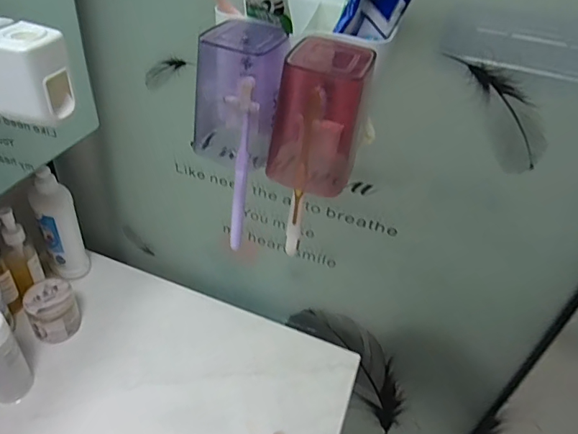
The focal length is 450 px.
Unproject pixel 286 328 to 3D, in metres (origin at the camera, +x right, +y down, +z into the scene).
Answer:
(-0.007, 0.163, 0.674)

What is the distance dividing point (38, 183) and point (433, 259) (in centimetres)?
54.0

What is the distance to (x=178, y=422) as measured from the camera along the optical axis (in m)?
0.561

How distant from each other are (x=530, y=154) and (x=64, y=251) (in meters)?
0.616

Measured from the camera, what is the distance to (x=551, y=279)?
52.8 cm

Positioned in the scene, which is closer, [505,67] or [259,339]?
[505,67]

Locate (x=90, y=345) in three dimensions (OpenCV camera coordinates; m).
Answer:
(-0.283, 0.183, 0.620)

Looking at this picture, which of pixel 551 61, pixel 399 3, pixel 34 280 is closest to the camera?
pixel 399 3

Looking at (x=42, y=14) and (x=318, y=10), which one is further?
(x=42, y=14)

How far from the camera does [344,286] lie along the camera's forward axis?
63.6cm

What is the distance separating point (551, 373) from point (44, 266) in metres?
0.749

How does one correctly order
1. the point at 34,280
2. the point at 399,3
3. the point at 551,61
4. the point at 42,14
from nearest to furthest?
the point at 399,3, the point at 551,61, the point at 42,14, the point at 34,280

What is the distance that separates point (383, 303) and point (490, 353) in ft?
0.472

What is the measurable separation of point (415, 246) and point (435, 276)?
1.78 inches

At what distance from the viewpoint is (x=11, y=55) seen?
356 millimetres

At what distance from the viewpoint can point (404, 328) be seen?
0.638 metres

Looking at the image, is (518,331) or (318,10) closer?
(318,10)

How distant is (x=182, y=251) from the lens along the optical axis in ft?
2.263

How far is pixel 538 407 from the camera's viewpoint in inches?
27.24

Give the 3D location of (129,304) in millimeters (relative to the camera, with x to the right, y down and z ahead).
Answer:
(-249, 136, 683)

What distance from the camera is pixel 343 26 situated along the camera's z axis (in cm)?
34.0

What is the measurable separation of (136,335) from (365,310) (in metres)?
0.330

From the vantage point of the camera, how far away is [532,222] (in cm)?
50.9
